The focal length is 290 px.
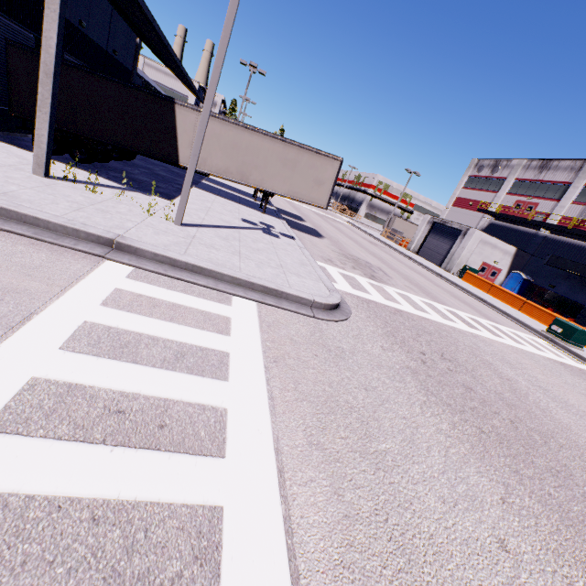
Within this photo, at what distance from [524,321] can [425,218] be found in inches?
844

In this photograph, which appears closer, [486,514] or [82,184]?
[486,514]

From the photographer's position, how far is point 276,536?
92.4 inches

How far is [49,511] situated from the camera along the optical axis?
1955 mm

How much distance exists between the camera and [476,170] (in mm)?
41781

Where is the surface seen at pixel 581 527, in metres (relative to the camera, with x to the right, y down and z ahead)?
(3.76, 3.06, 3.82)

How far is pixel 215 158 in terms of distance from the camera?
15.0 meters

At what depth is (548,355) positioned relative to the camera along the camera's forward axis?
1306 cm

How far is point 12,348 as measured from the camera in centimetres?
295

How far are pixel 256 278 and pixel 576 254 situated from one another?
34697mm

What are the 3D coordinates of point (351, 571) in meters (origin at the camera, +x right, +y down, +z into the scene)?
(0.46, 2.21, 2.32)

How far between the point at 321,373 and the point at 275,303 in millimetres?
2119

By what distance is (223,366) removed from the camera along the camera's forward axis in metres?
3.95

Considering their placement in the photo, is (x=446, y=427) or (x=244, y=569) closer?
(x=244, y=569)

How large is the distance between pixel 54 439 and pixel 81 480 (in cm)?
44

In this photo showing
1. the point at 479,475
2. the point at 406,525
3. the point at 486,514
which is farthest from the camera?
the point at 479,475

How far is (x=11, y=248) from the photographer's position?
4.49 m

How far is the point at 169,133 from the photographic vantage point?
14.2 m

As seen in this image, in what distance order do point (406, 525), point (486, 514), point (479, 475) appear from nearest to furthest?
1. point (406, 525)
2. point (486, 514)
3. point (479, 475)

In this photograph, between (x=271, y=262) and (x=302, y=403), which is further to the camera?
(x=271, y=262)

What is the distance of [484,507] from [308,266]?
7.21 meters

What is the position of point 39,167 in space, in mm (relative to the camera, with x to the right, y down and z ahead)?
(-6210, -3088, 7188)

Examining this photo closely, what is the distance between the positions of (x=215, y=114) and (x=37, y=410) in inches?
601
